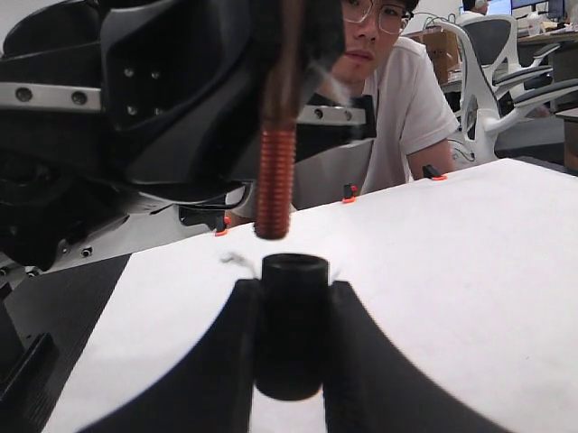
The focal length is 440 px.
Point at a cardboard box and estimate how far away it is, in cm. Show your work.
Position in the image: (440, 42)
Opposite edges: (427, 29), (454, 70)
Size in pixels = √((454 − 427)² + (70 − 29)²) = 49 px
Actual size ≈ 23.8 cm
Distance from the camera = focal length × actual size / size in pixels = 440 × 23.8 / 49 = 213.7 cm
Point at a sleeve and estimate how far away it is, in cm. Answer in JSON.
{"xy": [430, 122], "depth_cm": 73.4}
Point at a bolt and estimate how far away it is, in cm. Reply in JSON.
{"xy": [23, 94], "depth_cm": 13.6}
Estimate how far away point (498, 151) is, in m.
1.780
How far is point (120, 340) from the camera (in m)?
0.409
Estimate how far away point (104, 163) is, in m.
0.146
